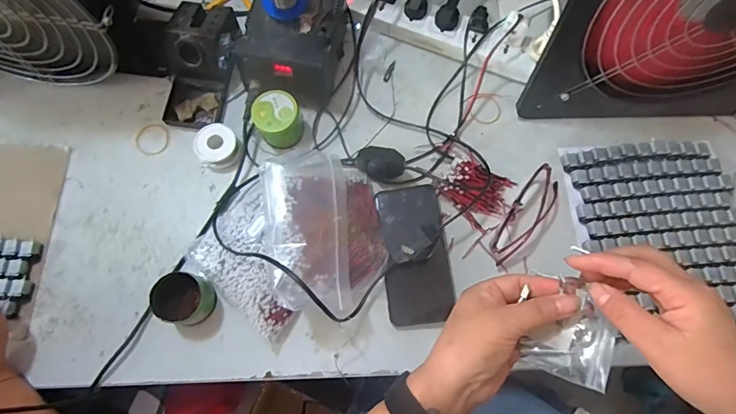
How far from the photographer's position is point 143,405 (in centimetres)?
65.7

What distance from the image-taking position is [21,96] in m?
0.597

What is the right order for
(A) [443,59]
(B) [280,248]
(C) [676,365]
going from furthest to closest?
1. (A) [443,59]
2. (B) [280,248]
3. (C) [676,365]

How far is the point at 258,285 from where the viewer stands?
48.3 centimetres

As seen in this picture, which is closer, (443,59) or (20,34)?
(20,34)

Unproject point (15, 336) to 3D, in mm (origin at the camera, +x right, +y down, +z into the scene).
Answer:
(-407, 150, 498)

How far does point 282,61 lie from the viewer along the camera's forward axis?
521 millimetres

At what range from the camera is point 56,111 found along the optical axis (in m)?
0.590

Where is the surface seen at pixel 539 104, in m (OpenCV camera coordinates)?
(0.225, -0.135, 0.569)

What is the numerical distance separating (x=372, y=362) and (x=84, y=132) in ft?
1.598

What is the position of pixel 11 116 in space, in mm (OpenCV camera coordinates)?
(-486, -124, 587)

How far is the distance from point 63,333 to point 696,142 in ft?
2.719

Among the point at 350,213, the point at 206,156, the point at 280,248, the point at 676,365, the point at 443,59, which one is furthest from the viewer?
the point at 443,59

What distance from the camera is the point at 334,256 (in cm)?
46.5

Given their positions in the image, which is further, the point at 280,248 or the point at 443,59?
the point at 443,59

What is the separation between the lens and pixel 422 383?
0.307 metres

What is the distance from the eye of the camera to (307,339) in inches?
20.08

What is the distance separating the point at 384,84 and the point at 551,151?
0.246 metres

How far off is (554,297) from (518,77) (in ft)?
1.250

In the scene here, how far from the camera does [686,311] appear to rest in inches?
10.88

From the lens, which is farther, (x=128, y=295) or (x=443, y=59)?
(x=443, y=59)

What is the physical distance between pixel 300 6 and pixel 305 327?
1.284ft

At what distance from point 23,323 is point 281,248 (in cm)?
33.9
